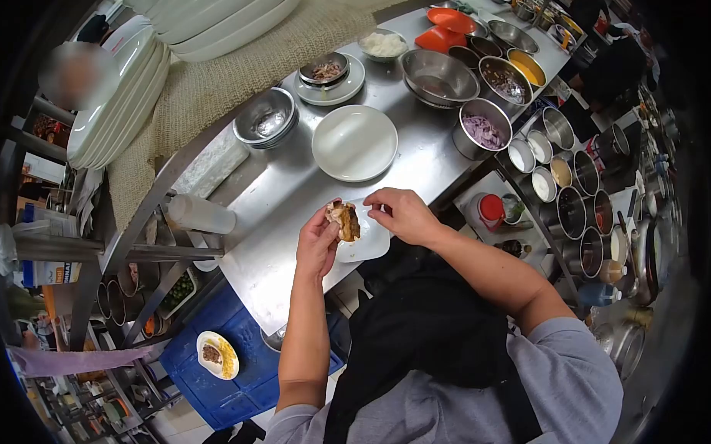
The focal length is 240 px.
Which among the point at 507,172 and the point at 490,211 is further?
the point at 490,211

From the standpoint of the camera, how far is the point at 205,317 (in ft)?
2.952

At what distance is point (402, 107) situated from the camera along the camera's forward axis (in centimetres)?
66.0

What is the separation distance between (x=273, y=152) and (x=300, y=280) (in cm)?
44.8

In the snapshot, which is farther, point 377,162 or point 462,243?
point 377,162

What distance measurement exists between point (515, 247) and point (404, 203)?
955 millimetres

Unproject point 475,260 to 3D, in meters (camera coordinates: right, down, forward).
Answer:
(0.192, 0.061, 0.338)

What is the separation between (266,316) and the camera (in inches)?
23.44

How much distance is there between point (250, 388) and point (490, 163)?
4.736 feet

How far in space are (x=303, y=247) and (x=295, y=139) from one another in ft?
1.318

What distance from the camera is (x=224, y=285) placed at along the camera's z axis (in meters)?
0.890

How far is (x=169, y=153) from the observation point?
212 mm

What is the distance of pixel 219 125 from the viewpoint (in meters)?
0.242

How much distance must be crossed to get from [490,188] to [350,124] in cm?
102.5

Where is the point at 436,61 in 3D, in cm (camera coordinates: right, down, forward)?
(24.7, -47.9, 55.2)

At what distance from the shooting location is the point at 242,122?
55.5 cm

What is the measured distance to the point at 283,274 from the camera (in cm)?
60.9

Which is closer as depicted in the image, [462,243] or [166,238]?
[462,243]

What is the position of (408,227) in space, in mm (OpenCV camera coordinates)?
(83, 8, 360)

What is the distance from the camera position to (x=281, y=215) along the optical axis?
24.67 inches

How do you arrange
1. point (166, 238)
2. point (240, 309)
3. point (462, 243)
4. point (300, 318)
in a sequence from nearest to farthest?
point (462, 243) → point (300, 318) → point (166, 238) → point (240, 309)

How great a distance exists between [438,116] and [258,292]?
788 millimetres

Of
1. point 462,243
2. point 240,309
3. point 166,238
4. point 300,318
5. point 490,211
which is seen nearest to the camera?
point 462,243
